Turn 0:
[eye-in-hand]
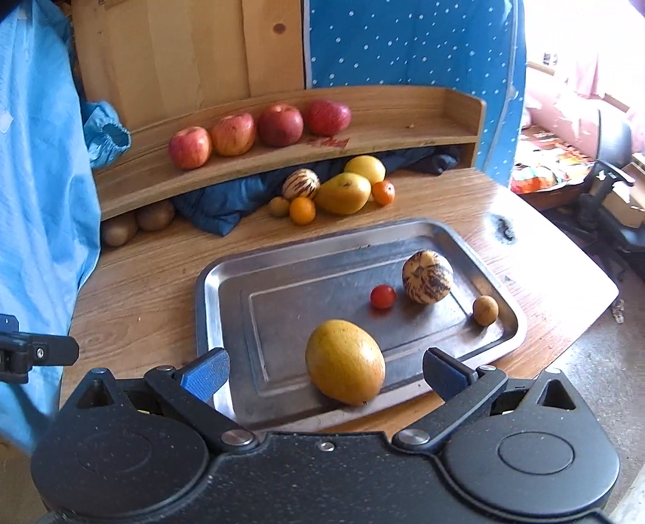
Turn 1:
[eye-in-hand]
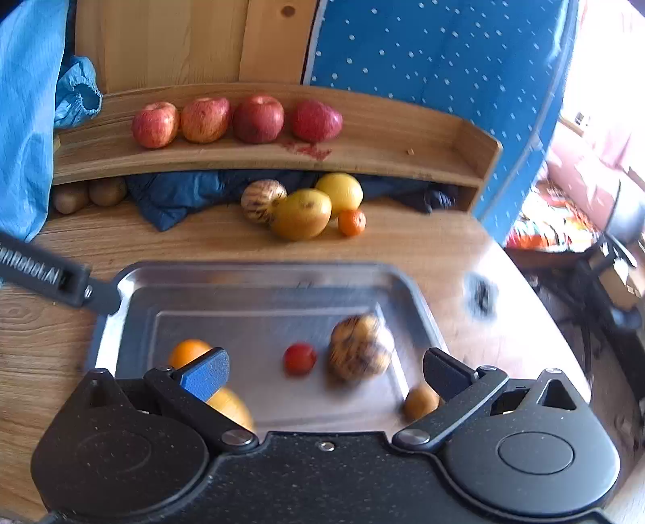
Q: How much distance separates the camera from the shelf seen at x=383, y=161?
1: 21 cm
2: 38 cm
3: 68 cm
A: 2
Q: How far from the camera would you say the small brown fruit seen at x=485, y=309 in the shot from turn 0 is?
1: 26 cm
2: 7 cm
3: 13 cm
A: 1
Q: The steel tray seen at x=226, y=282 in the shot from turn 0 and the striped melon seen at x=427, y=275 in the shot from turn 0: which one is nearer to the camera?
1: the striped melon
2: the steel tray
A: 1
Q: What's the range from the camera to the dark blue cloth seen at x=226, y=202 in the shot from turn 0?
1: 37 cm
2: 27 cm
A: 1
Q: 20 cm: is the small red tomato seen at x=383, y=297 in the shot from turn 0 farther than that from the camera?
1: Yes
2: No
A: 1
